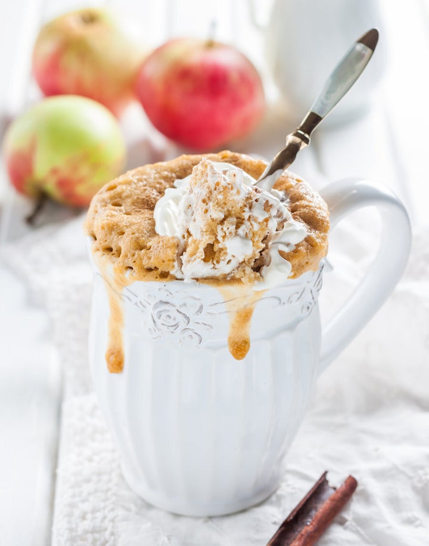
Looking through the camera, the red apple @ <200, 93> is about 24.4 in away.
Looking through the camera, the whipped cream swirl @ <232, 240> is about 14.5 in away.
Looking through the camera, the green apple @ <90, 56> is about 25.7 in away.
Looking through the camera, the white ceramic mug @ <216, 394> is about 15.7 in away.
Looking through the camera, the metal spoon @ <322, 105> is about 15.9 in away.
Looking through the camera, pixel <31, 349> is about 20.3 in away.
